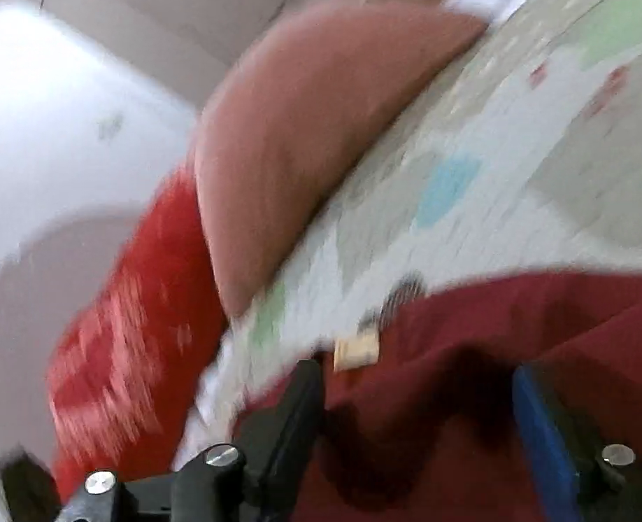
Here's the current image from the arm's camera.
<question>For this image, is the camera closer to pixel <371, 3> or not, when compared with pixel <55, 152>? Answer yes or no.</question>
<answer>Yes.</answer>
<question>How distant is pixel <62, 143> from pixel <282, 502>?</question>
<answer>Approximately 7.0 ft.</answer>
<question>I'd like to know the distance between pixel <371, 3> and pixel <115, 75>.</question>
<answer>Approximately 7.1 ft.</answer>
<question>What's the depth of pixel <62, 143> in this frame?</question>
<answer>Approximately 5.7 ft.</answer>
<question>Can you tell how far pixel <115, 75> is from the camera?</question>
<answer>Approximately 6.7 ft.</answer>
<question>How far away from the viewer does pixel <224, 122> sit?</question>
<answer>Approximately 1.6 ft.</answer>
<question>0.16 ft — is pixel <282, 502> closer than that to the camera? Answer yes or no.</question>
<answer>No.</answer>
